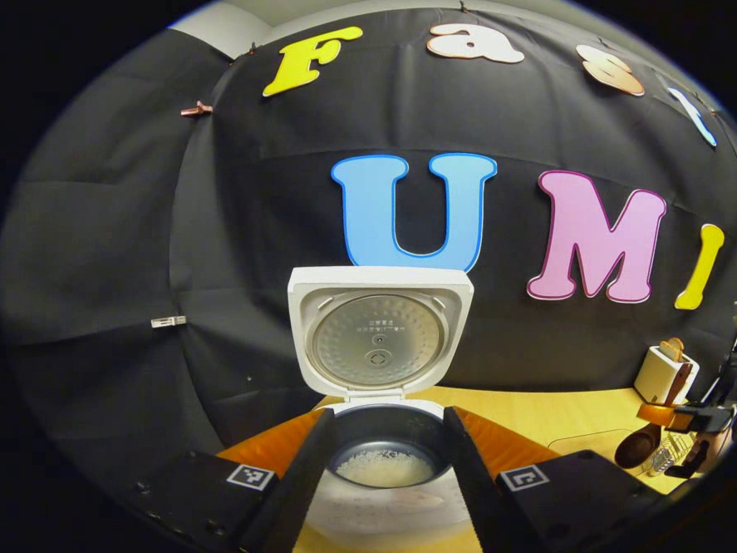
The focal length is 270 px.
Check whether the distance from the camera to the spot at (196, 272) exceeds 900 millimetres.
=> No.
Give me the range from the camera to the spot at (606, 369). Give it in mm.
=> 467
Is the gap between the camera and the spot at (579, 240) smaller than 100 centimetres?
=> Yes.
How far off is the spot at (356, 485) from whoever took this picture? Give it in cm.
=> 21.8
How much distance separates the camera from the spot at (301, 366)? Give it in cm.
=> 36.5
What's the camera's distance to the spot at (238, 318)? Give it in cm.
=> 69.8
